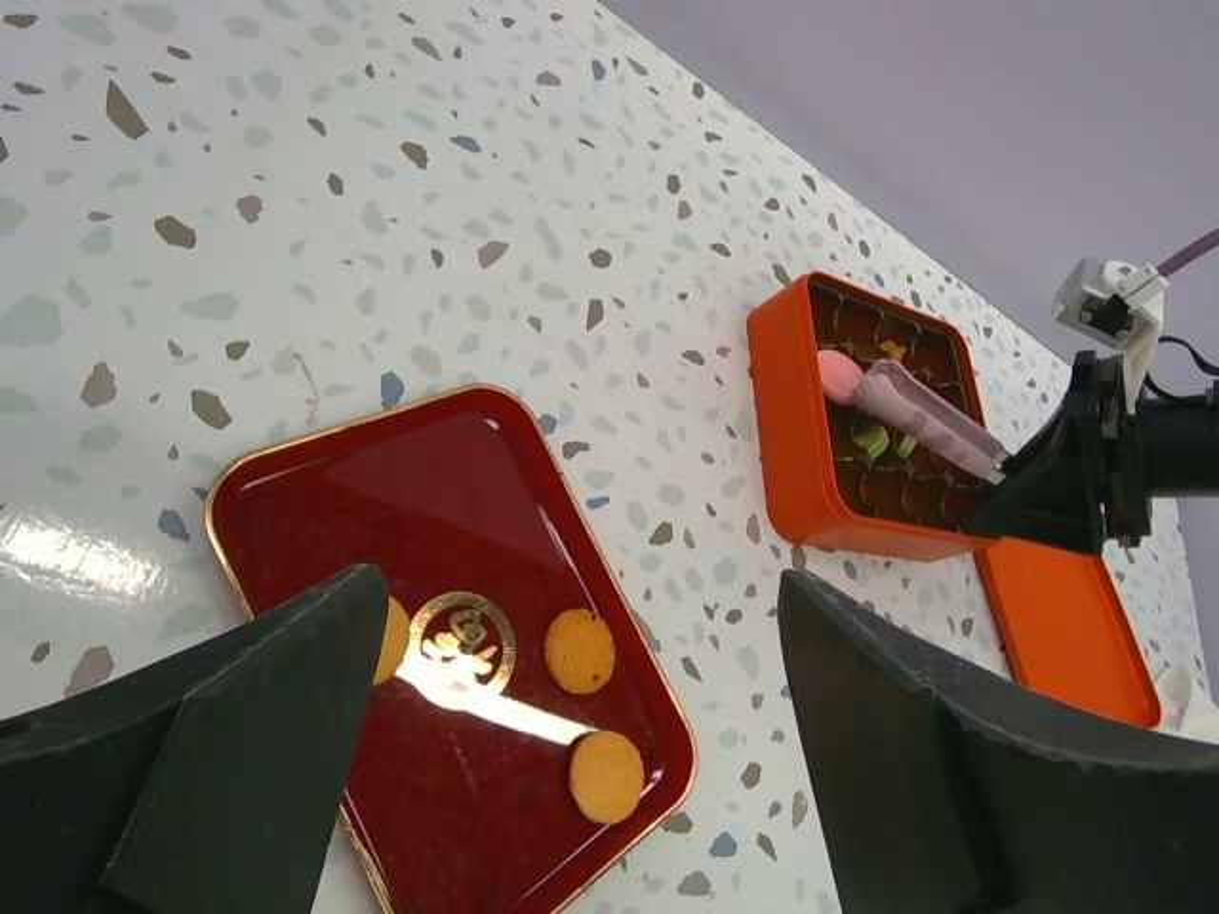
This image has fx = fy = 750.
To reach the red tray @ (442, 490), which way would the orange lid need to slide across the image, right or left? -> left
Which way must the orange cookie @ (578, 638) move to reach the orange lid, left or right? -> right
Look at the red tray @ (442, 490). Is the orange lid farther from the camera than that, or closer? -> farther
